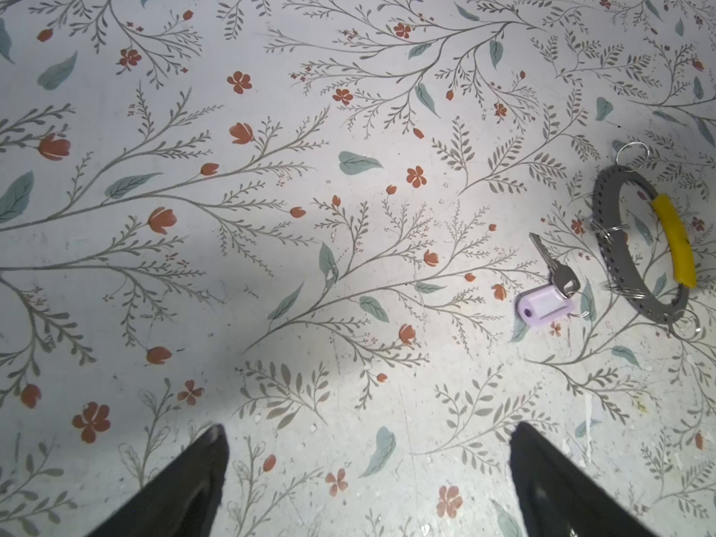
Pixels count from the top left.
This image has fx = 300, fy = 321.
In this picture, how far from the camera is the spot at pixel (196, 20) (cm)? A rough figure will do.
23 cm.
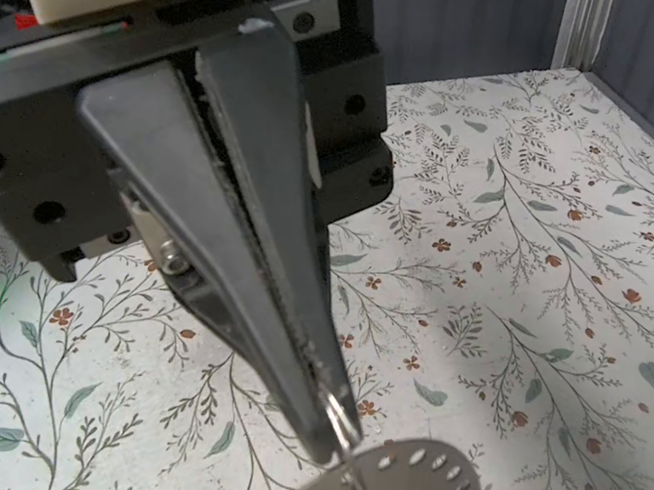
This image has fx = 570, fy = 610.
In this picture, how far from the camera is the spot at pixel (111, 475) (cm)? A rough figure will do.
39 cm.
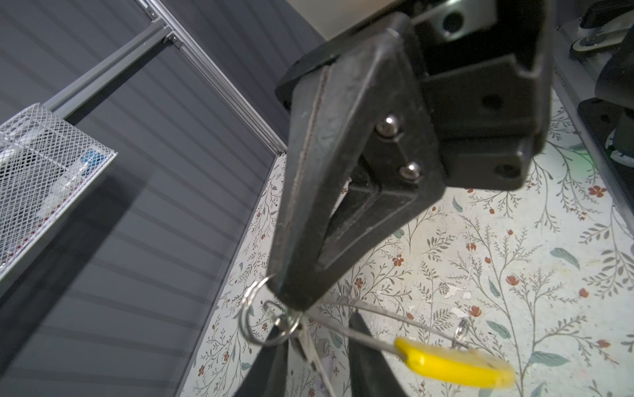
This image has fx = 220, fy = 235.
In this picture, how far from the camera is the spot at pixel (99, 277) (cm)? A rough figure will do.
44 cm.
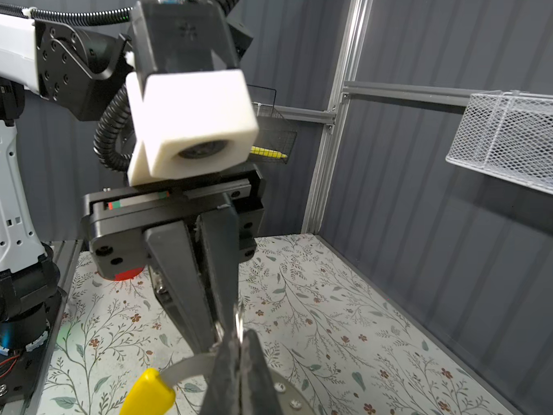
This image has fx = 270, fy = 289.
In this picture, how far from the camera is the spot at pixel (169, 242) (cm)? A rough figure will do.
13 cm.
